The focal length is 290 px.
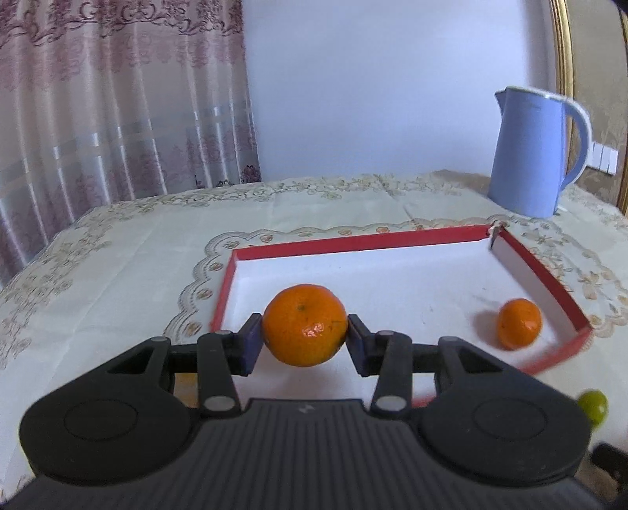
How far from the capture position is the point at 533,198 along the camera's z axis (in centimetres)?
39.6

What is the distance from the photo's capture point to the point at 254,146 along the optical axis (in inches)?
49.03

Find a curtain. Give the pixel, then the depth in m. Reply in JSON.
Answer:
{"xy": [118, 98], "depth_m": 0.669}

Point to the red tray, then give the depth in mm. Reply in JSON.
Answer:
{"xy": [353, 238], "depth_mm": 301}

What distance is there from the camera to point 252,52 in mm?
1025

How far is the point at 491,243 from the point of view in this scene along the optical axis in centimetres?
31.1

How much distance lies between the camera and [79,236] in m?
0.440

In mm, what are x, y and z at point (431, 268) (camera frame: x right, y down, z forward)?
(135, 22, 295)

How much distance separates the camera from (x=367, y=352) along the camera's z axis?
100mm

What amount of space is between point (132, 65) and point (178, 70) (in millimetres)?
194

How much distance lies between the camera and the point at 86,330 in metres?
0.235

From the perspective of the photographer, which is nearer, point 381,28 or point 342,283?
point 342,283

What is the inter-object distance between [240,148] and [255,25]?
1.883 feet

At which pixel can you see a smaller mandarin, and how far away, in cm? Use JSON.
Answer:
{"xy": [519, 323], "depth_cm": 17.9}

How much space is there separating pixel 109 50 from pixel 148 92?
214 mm

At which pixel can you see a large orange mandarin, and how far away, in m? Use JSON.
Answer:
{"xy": [305, 325], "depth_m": 0.120}

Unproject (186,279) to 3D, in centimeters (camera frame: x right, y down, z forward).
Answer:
(-13.8, 3.5, 31.5)

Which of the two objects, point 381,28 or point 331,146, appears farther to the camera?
point 331,146

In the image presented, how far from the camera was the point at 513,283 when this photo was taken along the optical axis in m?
0.260

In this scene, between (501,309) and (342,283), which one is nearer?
(501,309)

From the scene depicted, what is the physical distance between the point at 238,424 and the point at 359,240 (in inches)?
10.34
